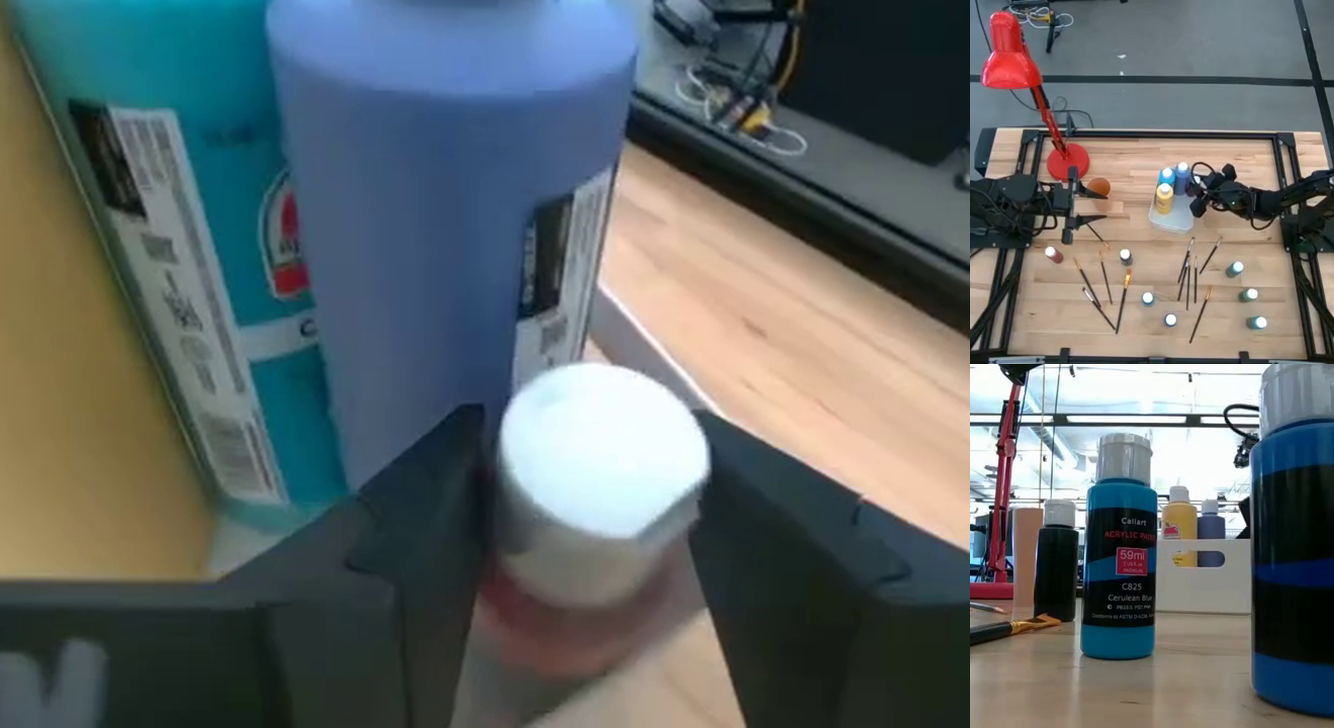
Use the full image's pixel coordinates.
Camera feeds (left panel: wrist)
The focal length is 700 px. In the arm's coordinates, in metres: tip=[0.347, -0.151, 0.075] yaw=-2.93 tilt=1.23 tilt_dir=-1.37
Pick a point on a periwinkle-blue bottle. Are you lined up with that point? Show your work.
Periwinkle-blue bottle: at (459, 190)
Going straight down, the gripper lands at: (594, 463)
Error right in the picture ≈ -0.022 m
Error up in the picture ≈ 0.005 m
Picture right, in the arm's axes = (cos(yaw), sin(yaw)) = (cos(-2.93), sin(-2.93)) = (-0.978, -0.210)
Picture up, in the arm's axes = (-sin(yaw), cos(yaw)) = (0.210, -0.978)
Move = error right × picture right + error up × picture up = -0.022 × (-0.978, -0.210) + 0.005 × (0.210, -0.978) = (0.023, 0.000) m
Target = tip + move = (0.347, -0.151) + (0.023, 0.000) = (0.370, -0.151) m
Distance to move = √(0.023² + 0.000²) = 0.023 m
Lined up (within 0.02 m)? 0.023 ≥ 0.02, so no
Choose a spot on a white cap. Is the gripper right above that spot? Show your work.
White cap: at (596, 468)
Going straight down, the gripper lands at: (594, 463)
Error right in the picture ≈ -0.003 m
Error up in the picture ≈ -0.014 m
Picture right, in the arm's axes = (cos(yaw), sin(yaw)) = (cos(-2.93), sin(-2.93)) = (-0.978, -0.210)
Picture up, in the arm's axes = (-sin(yaw), cos(yaw)) = (0.210, -0.978)
Move = error right × picture right + error up × picture up = -0.003 × (-0.978, -0.210) + (-0.014) × (0.210, -0.978) = (0.000, 0.014) m
Target = tip + move = (0.347, -0.151) + (0.000, 0.014) = (0.347, -0.137) m
Distance to move = √(0.000² + 0.014²) = 0.014 m
Lined up (within 0.02 m)? 0.014 < 0.02, so yes
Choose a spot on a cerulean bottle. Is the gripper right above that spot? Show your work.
Cerulean bottle: at (198, 276)
Going straight down, the gripper lands at: (594, 463)
Error right in the picture ≈ -0.068 m
Error up in the picture ≈ 0.026 m
Picture right, in the arm's axes = (cos(yaw), sin(yaw)) = (cos(-2.93), sin(-2.93)) = (-0.978, -0.210)
Picture up, in the arm's axes = (-sin(yaw), cos(yaw)) = (0.210, -0.978)
Move = error right × picture right + error up × picture up = -0.068 × (-0.978, -0.210) + 0.026 × (0.210, -0.978) = (0.072, -0.011) m
Target = tip + move = (0.347, -0.151) + (0.072, -0.011) = (0.419, -0.162) m
Distance to move = √(0.072² + (-0.011)²) = 0.073 m
Lined up (within 0.02 m)? 0.073 ≥ 0.02, so no
